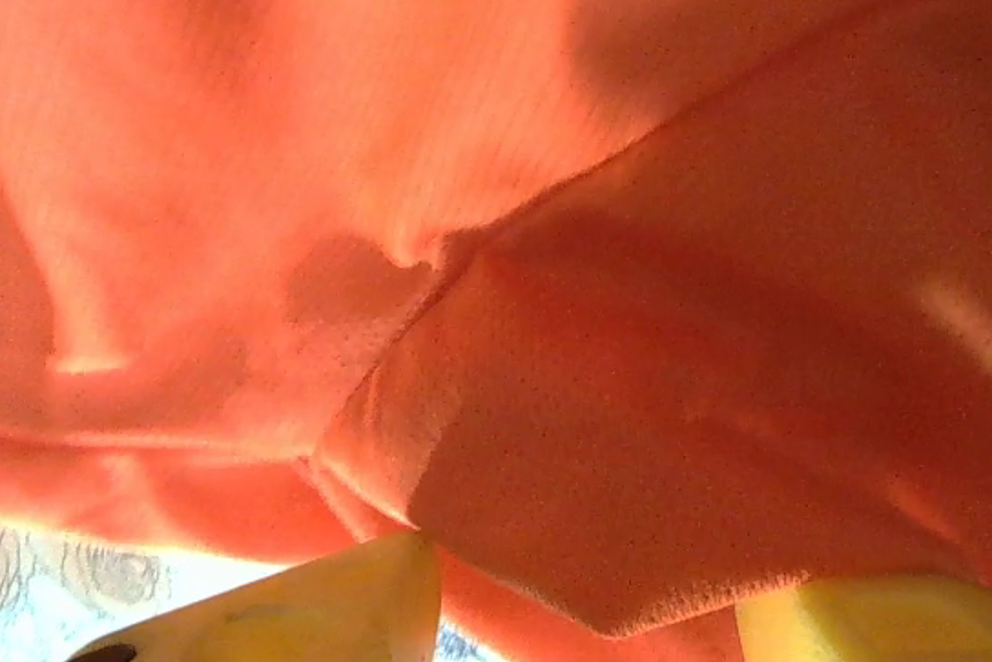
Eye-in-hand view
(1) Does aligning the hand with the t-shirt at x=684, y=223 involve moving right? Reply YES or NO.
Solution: YES
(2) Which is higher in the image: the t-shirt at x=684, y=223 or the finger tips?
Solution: In the image, the t-shirt at x=684, y=223 appears higher than the finger tips.
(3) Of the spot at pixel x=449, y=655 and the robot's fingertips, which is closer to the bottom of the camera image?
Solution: The spot at pixel x=449, y=655 is nearer the bottom of the camera image than the robot's fingertips.
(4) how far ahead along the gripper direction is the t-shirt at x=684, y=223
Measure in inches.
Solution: Close to 0.6 in.
